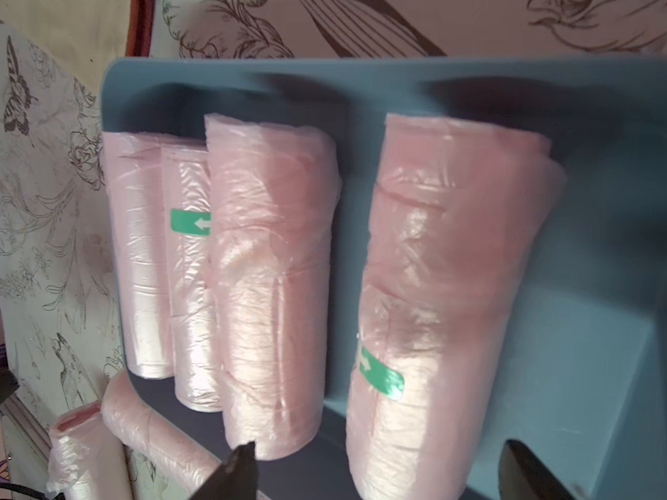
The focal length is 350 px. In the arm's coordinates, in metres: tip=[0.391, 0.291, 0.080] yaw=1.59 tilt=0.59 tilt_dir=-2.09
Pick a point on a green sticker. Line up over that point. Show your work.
Green sticker: at (385, 378)
Where the gripper would land: (417, 421)
Error right in the picture ≈ -0.011 m
Error up in the picture ≈ 0.012 m
Picture right, in the arm's axes = (cos(yaw), sin(yaw)) = (cos(1.59), sin(1.59)) = (-0.019, 1.000)
Picture up, in the arm's axes = (-sin(yaw), cos(yaw)) = (-1.000, -0.019)
Move = error right × picture right + error up × picture up = -0.011 × (-0.019, 1.000) + 0.012 × (-1.000, -0.019) = (-0.012, -0.011) m
New position = tip + move = (0.391, 0.291) + (-0.012, -0.011) = (0.379, 0.280) m
Distance to move = √((-0.012)² + (-0.011)²) = 0.016 m
Lined up before the move (within 0.02 m)? 0.016 < 0.02, so yes
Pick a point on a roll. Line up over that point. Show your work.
Roll: at (277, 184)
Where the gripper would land: (417, 421)
Error right in the picture ≈ -0.057 m
Error up in the picture ≈ 0.071 m
Picture right, in the arm's axes = (cos(yaw), sin(yaw)) = (cos(1.59), sin(1.59)) = (-0.019, 1.000)
Picture up, in the arm's axes = (-sin(yaw), cos(yaw)) = (-1.000, -0.019)
Move = error right × picture right + error up × picture up = -0.057 × (-0.019, 1.000) + 0.071 × (-1.000, -0.019) = (-0.070, -0.058) m
New position = tip + move = (0.391, 0.291) + (-0.070, -0.058) = (0.321, 0.233) m
Distance to move = √((-0.070)² + (-0.058)²) = 0.091 m
Lined up before the move (within 0.02 m)? 0.091 ≥ 0.02, so no
